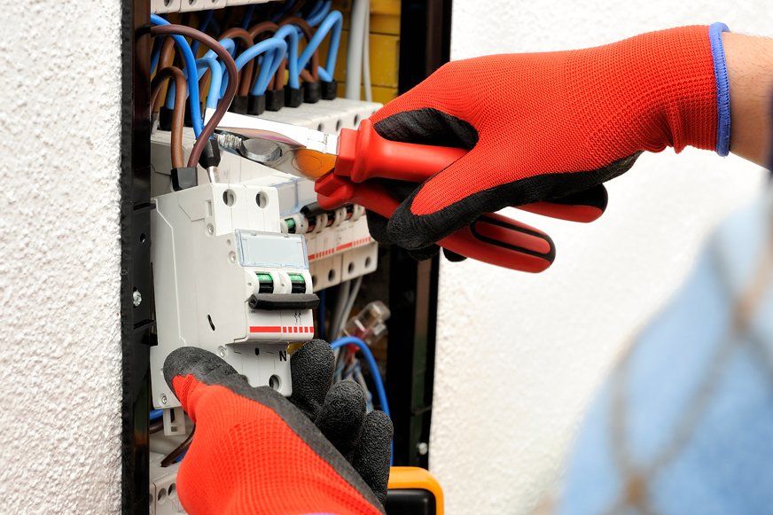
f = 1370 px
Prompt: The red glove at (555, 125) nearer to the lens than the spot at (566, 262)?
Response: Yep.

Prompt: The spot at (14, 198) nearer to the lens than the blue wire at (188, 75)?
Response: Yep.

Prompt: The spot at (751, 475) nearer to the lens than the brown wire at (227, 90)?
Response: Yep.

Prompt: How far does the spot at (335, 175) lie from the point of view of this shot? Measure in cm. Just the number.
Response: 62.4

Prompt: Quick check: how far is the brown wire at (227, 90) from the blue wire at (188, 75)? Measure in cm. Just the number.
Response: 2.2

